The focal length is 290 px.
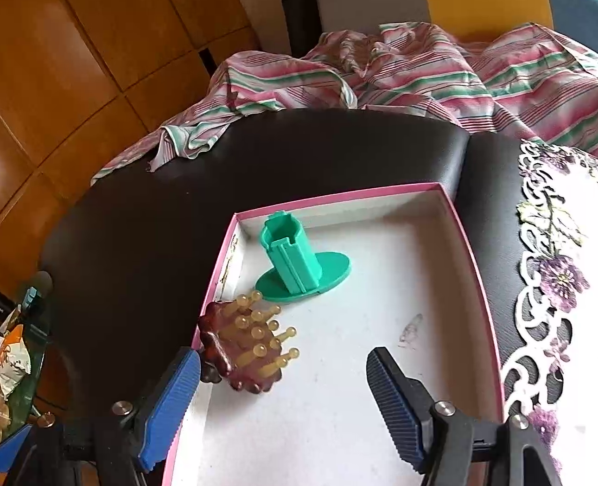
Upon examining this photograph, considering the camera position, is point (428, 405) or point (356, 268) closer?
point (428, 405)

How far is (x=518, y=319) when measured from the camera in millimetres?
151

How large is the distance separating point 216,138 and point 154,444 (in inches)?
19.94

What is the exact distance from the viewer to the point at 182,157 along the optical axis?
501 mm

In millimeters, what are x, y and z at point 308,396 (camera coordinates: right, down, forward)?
(7, 97, 162)

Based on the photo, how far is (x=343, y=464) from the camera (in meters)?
0.13

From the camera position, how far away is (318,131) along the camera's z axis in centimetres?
39.9

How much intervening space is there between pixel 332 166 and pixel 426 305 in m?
0.21

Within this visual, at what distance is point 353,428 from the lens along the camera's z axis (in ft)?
0.46

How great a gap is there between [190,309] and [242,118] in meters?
0.43

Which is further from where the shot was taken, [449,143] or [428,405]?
[449,143]

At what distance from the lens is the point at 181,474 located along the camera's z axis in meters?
0.13

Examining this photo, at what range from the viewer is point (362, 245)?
0.752ft

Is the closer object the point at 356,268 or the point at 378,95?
the point at 356,268

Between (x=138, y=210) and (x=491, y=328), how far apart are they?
485 mm

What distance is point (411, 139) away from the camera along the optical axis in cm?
32.8

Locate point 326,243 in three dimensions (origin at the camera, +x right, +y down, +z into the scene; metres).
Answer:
(0.023, 0.000, 0.243)
